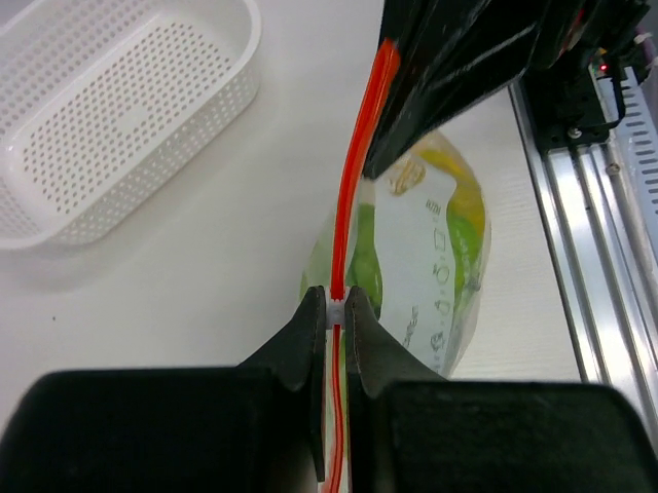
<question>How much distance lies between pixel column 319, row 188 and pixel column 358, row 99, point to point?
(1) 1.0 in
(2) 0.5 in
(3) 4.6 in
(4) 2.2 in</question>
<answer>(3)</answer>
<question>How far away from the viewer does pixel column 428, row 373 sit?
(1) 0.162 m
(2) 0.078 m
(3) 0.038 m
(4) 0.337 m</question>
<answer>(2)</answer>
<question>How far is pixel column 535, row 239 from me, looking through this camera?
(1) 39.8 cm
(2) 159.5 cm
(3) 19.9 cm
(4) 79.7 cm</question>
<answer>(1)</answer>
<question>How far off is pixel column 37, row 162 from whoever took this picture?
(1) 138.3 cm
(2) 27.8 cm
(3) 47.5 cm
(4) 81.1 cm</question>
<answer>(3)</answer>
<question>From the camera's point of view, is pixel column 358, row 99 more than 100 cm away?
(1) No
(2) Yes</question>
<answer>(1)</answer>
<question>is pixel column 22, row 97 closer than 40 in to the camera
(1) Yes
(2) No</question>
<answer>(1)</answer>
